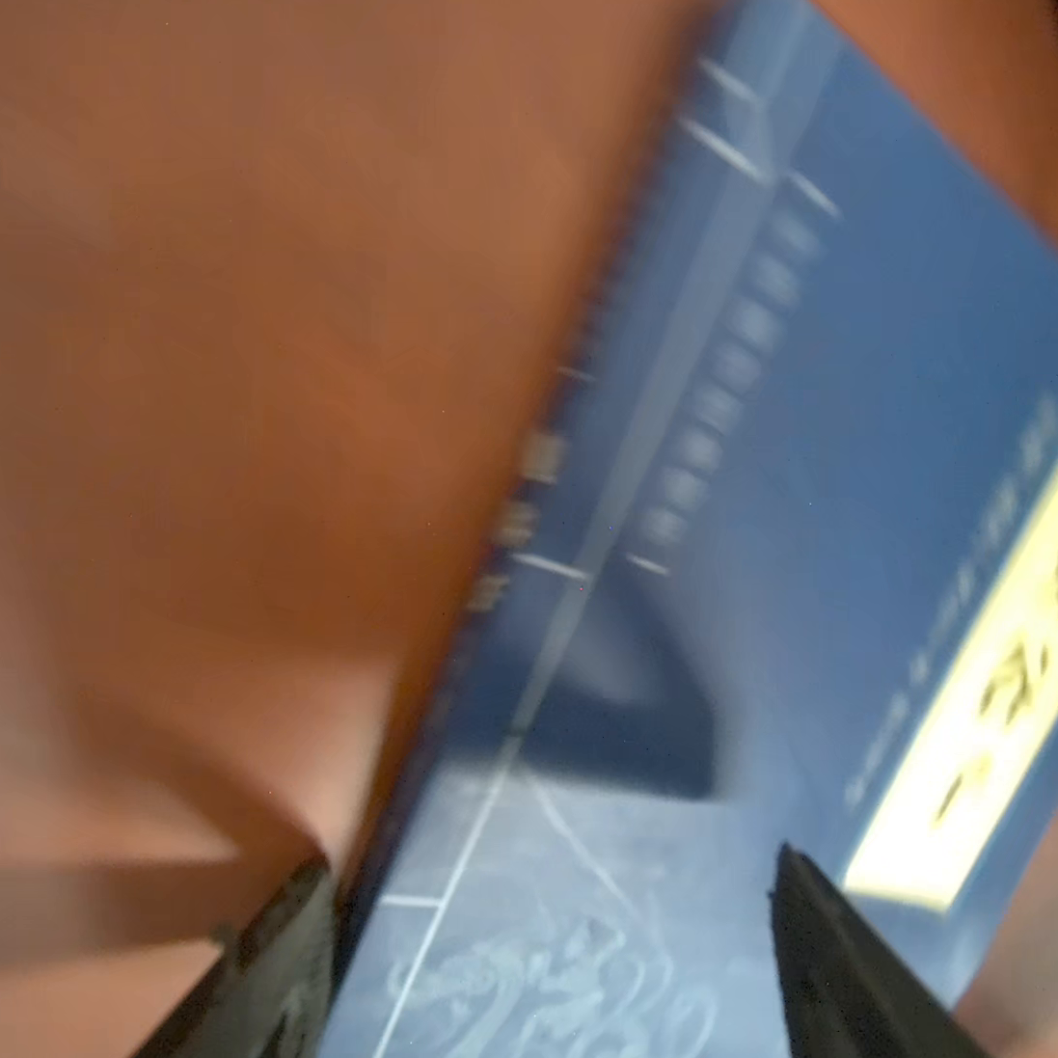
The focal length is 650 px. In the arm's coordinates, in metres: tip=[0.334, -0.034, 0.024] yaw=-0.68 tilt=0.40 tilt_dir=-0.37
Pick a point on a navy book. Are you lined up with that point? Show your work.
Navy book: at (883, 475)
Where the gripper would land: (550, 846)
Error right in the image: about 0.057 m
Error up in the image: about 0.049 m
Image right, in the arm's axes = (cos(yaw), sin(yaw)) = (cos(-0.68), sin(-0.68)) = (0.778, -0.629)
Image up, in the arm's axes = (-sin(yaw), cos(yaw)) = (0.629, 0.778)
Move = error right * image right + error up * image up = 0.057 * (0.778, -0.629) + 0.049 * (0.629, 0.778) = (0.075, 0.002) m
Target = tip + move = (0.334, -0.034) + (0.075, 0.002) = (0.409, -0.032) m
Distance to move = sqrt(0.075^2 + 0.002^2) = 0.075 m
Lined up (within 0.02 m)? 0.075 >= 0.02, so no
